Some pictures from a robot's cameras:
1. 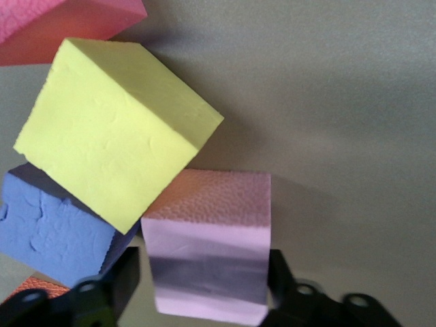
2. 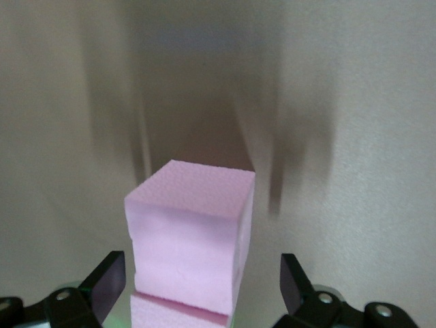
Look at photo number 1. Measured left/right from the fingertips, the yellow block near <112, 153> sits 3cm to the left.
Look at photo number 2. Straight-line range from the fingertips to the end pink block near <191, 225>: 5cm.
